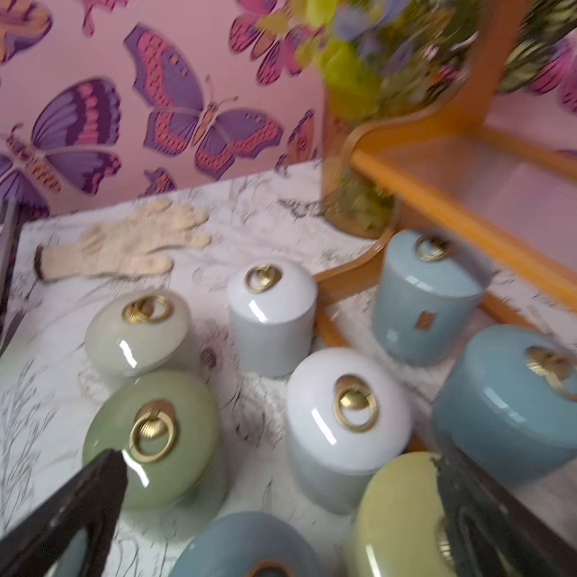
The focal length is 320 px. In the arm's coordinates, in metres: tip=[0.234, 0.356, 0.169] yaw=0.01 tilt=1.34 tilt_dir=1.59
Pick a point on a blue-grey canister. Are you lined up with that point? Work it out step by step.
Blue-grey canister: at (240, 544)
Where the gripper would land, going straight down: (279, 544)
Gap right in the picture ≈ -0.017 m
Gap up in the picture ≈ 0.000 m
Picture right, in the arm's axes = (cos(yaw), sin(yaw)) = (cos(0.01), sin(0.01)) = (1.000, 0.010)
Picture up, in the arm's axes = (-sin(yaw), cos(yaw)) = (-0.010, 1.000)
Move = gap right · picture right + gap up · picture up = -0.017 · (1.000, 0.010) + 0.000 · (-0.010, 1.000) = (-0.017, 0.000) m
New position = tip + move = (0.234, 0.356) + (-0.017, 0.000) = (0.217, 0.356) m
Length of the move = √((-0.017)² + 0.000²) = 0.017 m
Lined up (within 0.02 m)? 0.017 < 0.02, so yes
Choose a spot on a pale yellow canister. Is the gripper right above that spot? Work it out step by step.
Pale yellow canister: at (389, 515)
Where the gripper would land, going straight down: (279, 544)
Gap right in the picture ≈ 0.049 m
Gap up in the picture ≈ 0.010 m
Picture right, in the arm's axes = (cos(yaw), sin(yaw)) = (cos(0.01), sin(0.01)) = (1.000, 0.010)
Picture up, in the arm's axes = (-sin(yaw), cos(yaw)) = (-0.010, 1.000)
Move = gap right · picture right + gap up · picture up = 0.049 · (1.000, 0.010) + 0.010 · (-0.010, 1.000) = (0.049, 0.010) m
New position = tip + move = (0.234, 0.356) + (0.049, 0.010) = (0.283, 0.366) m
Length of the move = √(0.049² + 0.010²) = 0.050 m
Lined up (within 0.02 m)? 0.050 ≥ 0.02, so no
